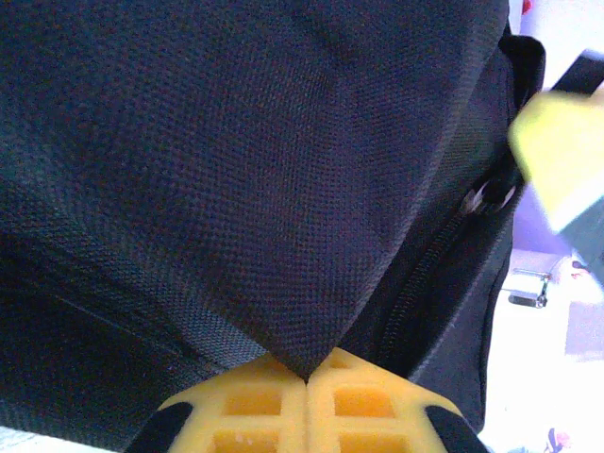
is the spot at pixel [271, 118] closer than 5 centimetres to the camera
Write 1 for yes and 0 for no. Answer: 0
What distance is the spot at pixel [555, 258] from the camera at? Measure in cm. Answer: Looks like 48.8 centimetres.
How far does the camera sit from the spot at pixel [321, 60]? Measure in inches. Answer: Depth: 3.5 inches.
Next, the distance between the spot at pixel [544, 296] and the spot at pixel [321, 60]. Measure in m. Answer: About 0.436 metres apart.
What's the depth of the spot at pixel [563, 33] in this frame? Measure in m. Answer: 0.573 metres from the camera.
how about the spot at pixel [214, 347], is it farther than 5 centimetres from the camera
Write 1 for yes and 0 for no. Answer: 1
